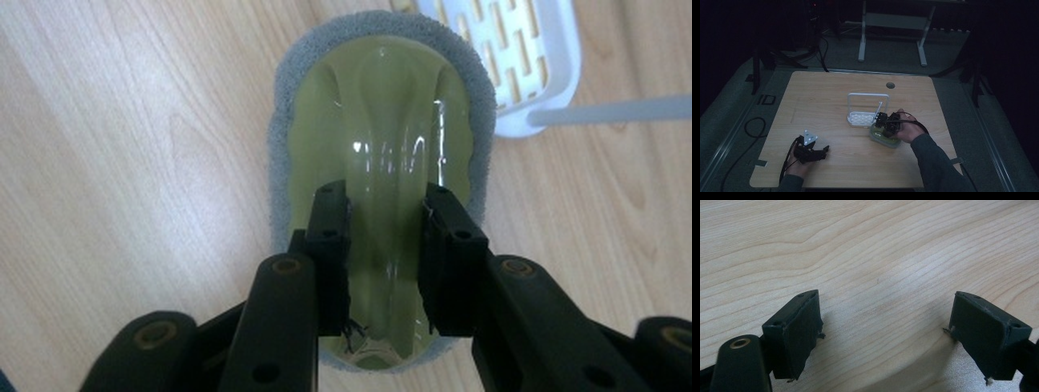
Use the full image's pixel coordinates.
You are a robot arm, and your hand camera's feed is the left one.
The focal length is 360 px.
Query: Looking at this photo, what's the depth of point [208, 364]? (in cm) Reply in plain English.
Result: Along the camera's viewing axis, point [208, 364] is 6.2 centimeters out.
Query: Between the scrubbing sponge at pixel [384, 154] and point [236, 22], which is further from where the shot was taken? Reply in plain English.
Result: Of point [236, 22] and the scrubbing sponge at pixel [384, 154], the more distant from the viewpoint is point [236, 22].
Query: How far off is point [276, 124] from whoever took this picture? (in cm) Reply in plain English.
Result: In camera coordinates, point [276, 124] has a depth of 11.6 centimeters.
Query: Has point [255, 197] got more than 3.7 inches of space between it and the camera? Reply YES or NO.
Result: YES
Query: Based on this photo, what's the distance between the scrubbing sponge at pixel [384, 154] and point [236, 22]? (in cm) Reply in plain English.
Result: Going straight from the scrubbing sponge at pixel [384, 154] to point [236, 22] covers 11.5 centimeters.
